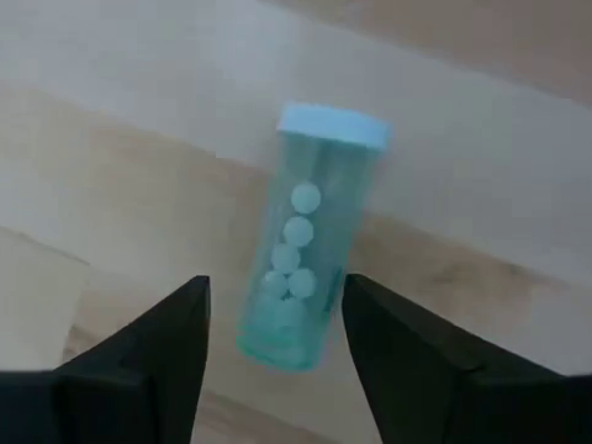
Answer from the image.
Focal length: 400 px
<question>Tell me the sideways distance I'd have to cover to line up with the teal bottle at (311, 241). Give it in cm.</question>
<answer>0.9 cm to the right</answer>
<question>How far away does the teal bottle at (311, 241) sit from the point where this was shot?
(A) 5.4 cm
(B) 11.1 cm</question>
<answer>B</answer>
